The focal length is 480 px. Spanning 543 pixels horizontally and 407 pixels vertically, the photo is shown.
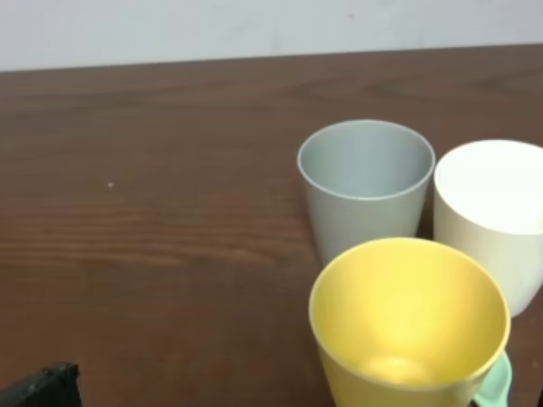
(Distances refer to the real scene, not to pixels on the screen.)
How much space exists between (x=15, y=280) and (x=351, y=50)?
43.6 centimetres

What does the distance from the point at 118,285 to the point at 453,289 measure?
8.53 inches

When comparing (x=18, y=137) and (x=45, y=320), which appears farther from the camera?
(x=18, y=137)

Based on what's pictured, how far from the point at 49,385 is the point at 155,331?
0.209m

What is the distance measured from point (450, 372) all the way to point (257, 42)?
0.463 meters

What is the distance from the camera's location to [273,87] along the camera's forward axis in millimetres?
528

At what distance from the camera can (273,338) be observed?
277 millimetres

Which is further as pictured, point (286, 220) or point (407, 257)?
point (286, 220)

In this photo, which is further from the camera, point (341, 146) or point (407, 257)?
point (341, 146)

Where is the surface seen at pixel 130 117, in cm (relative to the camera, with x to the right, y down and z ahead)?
(-14.4, -8.8, 50.6)

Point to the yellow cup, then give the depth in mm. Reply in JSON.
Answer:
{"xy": [409, 341], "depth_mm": 242}

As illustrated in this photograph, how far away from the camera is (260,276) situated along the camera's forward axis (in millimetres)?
316

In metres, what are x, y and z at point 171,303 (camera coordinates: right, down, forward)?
(-0.062, 0.063, 0.306)

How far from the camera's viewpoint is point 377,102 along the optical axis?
483 millimetres

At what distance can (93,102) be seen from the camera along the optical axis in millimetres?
542

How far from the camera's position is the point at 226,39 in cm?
58.5

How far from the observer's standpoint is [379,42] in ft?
1.871

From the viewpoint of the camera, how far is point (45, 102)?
554mm
